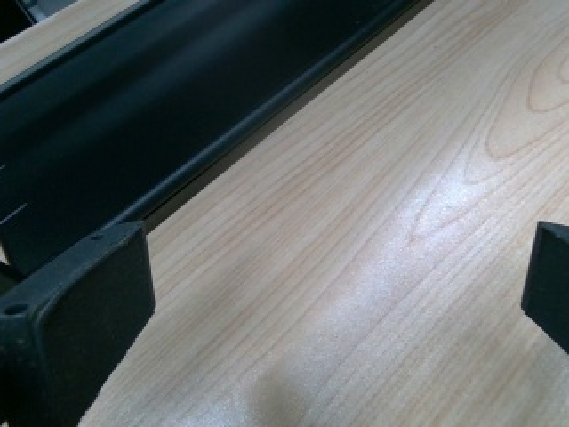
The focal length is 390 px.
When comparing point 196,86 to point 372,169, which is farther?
point 196,86

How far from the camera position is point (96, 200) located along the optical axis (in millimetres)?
258

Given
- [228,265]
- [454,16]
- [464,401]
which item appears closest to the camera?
[464,401]

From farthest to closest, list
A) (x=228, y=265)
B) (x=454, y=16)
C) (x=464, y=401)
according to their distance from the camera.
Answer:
(x=454, y=16) > (x=228, y=265) > (x=464, y=401)

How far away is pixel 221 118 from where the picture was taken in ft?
0.90

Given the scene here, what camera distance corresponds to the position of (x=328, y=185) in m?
0.23

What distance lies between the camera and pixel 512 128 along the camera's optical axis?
0.21 meters

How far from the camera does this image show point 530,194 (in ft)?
0.61

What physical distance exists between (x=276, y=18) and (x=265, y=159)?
0.544 feet

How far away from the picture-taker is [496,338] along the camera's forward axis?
0.15 m

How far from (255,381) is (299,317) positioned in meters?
0.03

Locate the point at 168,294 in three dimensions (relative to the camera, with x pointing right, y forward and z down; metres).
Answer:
(-0.062, 0.208, 0.043)

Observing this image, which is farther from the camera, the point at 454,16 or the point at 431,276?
the point at 454,16

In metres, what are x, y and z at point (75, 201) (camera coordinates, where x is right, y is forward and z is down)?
(-0.140, 0.263, -0.008)

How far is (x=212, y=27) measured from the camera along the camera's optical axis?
36.9 centimetres

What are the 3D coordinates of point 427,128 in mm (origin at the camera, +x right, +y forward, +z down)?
(87, 232, -51)

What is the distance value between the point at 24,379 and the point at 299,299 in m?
0.13

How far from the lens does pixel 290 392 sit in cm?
16.0

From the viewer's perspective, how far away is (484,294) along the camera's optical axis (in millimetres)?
162

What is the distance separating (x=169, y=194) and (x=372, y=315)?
149mm

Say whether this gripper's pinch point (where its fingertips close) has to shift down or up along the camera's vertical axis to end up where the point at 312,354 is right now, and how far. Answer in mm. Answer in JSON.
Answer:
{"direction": "down", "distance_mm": 54}

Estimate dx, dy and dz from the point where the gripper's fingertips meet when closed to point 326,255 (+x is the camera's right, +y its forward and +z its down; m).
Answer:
(0.008, 0.083, 0.014)

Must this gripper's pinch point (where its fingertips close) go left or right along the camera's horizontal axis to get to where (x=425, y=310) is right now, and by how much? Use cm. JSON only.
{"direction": "right", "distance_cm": 4.8}

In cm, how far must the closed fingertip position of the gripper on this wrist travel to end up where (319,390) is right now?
7.8

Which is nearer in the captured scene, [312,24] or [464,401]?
[464,401]

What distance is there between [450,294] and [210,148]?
173mm

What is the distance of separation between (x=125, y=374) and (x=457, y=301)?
0.16m
